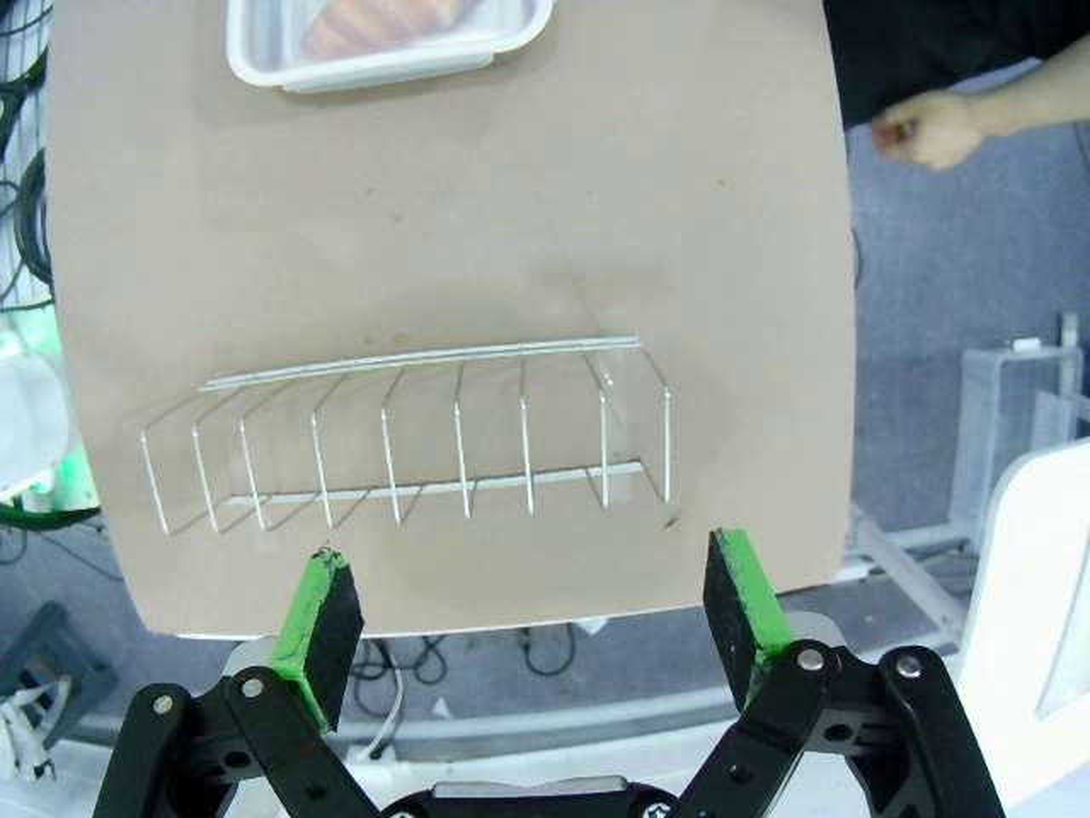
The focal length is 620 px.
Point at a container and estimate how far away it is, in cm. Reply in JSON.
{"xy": [266, 29], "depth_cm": 32.0}
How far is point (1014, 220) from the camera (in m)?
1.241
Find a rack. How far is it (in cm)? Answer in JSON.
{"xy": [622, 375], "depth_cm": 40.5}
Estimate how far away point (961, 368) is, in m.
1.337
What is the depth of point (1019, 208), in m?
1.232
